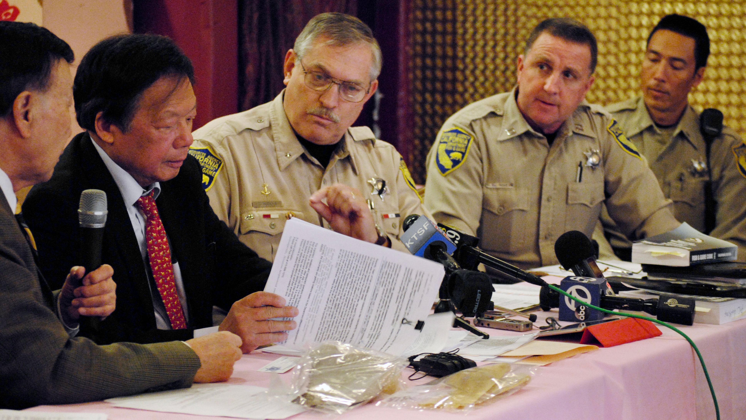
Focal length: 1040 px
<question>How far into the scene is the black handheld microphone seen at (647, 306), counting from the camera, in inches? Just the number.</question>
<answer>65.0</answer>
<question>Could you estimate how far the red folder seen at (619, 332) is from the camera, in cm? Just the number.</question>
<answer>150.5</answer>
